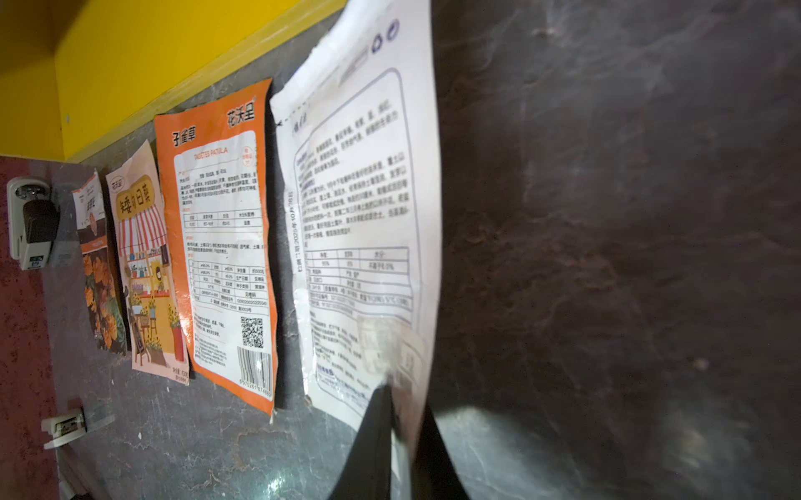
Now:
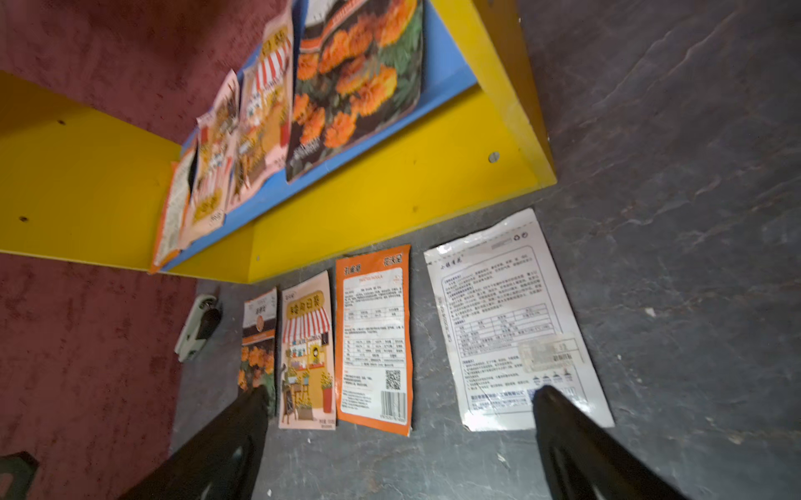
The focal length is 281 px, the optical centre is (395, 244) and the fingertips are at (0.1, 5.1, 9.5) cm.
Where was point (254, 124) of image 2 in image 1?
out of view
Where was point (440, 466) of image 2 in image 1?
[319, 466]
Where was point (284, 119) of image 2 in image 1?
out of view
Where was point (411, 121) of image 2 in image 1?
out of view
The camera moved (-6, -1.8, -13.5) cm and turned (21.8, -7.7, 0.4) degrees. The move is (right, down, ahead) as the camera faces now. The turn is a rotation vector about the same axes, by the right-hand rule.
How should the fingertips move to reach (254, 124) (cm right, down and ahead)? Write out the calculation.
Same point in image 1: out of view, so can't triangulate
Depth by eye ≈ 26.3 cm
Right of the camera ≈ -13.2 cm
Down from the camera ≈ -10.5 cm
Offset = (right, down, depth) − fingertips = (-13.2, -10.5, 26.3) − (0.1, 5.1, 9.5) = (-13.3, -15.6, 16.8) cm
Is that point where the fingertips would close? no
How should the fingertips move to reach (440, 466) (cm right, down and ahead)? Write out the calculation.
Same point in image 1: (319, 466)
Lens distortion: small
With the camera's turn undone = (319, 466) rotated by (-21.8, 7.7, -0.4) degrees = (331, 716)
Disparity in y = 716 − 466 = 250 px
Pixels from centre = 716 − 244 = 472 px
Depth = (focal length × move down − pixels from centre × move ahead) / disparity = (281 × (-1.8) − 472 × (-13.5)) / 250 = (-505.8 − (-6372)) / 250 = 5866.2 / 250 = 23.5 cm
Right of the camera ≈ 3.8 cm
Down from the camera ≈ 17.4 cm
Offset = (right, down, depth) − fingertips = (3.8, 17.4, 23.5) − (0.1, 5.1, 9.5) = (3.7, 12.3, 14.0) cm
Is that point where the fingertips would close? no
